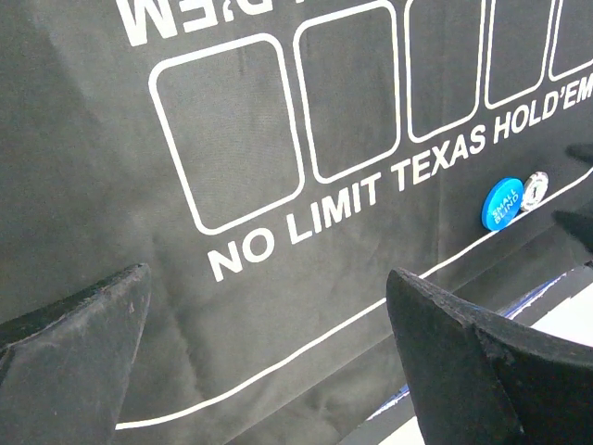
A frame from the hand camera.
lateral move to align with the blue button @ (x=504, y=198):
right by 0.21 meters
end effector to the blue button @ (x=504, y=198) axial:
0.16 meters
